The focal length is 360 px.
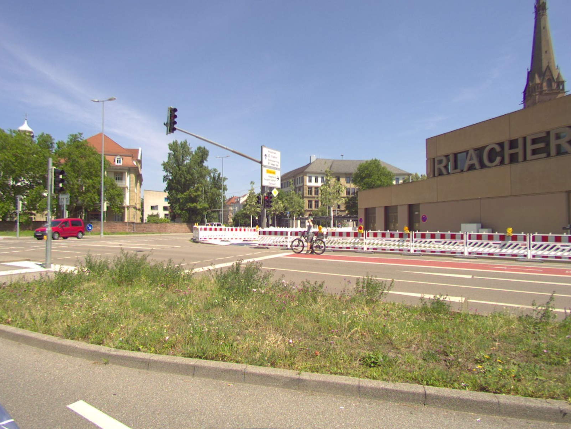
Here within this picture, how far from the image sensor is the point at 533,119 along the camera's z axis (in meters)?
20.2

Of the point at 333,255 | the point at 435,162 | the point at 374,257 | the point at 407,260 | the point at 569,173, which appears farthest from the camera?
the point at 435,162

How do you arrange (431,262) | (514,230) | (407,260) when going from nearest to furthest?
(431,262), (407,260), (514,230)

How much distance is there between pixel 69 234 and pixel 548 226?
111 feet

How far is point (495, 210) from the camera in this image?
22.2 metres

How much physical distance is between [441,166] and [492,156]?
3.81 m

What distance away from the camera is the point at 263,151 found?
22.1 meters

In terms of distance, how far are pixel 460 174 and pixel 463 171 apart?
388mm

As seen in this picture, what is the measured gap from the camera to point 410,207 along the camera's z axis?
2922cm

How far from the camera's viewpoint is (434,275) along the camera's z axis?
1039cm

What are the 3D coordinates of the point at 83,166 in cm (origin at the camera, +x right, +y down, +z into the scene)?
(-3764, -865, 6385)

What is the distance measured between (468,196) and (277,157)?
12.6 meters

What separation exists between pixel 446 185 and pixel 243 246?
14609 millimetres

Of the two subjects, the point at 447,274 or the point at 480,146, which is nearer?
the point at 447,274

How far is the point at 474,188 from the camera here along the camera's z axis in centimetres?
2341

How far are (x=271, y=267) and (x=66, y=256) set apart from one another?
10.2 metres

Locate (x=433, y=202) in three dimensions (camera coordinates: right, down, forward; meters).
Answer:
(10.71, -0.81, 26.72)

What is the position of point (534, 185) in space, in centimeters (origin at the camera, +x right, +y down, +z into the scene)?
(1326, -154, 2009)

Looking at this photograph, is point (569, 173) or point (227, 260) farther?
point (569, 173)

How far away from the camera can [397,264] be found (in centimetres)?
1276

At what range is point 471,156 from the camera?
23.7 meters

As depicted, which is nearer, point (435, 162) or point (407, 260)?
point (407, 260)

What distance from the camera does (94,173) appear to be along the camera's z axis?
2780 inches
